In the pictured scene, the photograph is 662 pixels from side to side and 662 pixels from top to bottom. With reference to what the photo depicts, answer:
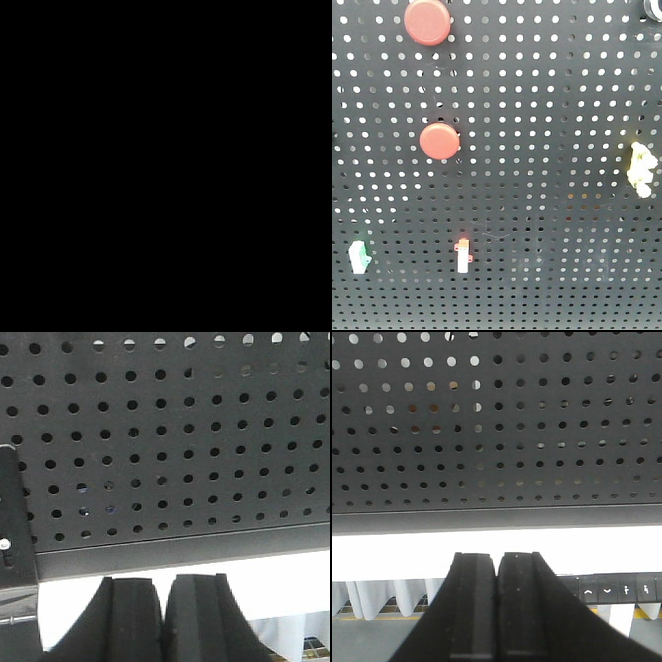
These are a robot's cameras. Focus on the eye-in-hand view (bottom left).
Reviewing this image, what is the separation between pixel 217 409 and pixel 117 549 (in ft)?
0.351

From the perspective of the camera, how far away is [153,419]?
272 millimetres

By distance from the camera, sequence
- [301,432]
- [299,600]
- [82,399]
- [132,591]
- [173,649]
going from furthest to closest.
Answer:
[299,600] → [301,432] → [82,399] → [132,591] → [173,649]

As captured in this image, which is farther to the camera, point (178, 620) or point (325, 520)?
point (325, 520)

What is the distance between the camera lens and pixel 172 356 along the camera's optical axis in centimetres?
25.8

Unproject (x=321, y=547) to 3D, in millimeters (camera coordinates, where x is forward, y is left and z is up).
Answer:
(333, -107, -34)

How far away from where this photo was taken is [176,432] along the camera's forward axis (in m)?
0.278

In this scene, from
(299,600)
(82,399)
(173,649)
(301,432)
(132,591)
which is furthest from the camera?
(299,600)

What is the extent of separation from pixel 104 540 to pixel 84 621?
0.213m

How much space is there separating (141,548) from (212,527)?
0.157 feet

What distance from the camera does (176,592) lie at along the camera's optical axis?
0.103m

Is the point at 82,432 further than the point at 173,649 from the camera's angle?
Yes

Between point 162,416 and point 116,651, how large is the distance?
20.1 cm

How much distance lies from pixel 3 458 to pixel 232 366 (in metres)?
0.136

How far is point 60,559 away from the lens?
0.303m

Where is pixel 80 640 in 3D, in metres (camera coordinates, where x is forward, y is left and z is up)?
(0.085, 0.015, -0.025)

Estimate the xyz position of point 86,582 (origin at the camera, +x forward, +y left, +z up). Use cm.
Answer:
(31.0, 5.0, -5.4)

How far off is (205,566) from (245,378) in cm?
12.6

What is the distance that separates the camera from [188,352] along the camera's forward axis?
258 millimetres

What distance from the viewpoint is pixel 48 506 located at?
28.5 centimetres

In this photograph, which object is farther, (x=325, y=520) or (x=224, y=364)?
(x=325, y=520)

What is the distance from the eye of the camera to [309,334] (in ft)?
0.872

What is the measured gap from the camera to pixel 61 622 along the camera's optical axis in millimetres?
290
